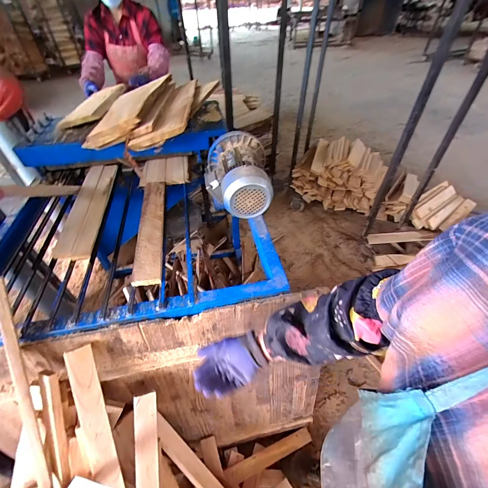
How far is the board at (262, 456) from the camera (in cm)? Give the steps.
Edges: (227, 481), (310, 433)
Real size ≈ 36.9 cm
Size in pixels = √((310 − 227)² + (481 − 433)²) = 96 px
Focal length ≈ 250 px
Distance from the camera = focal length × real size ÷ size in pixels = 250 × 36.9 ÷ 96 = 96.1 cm
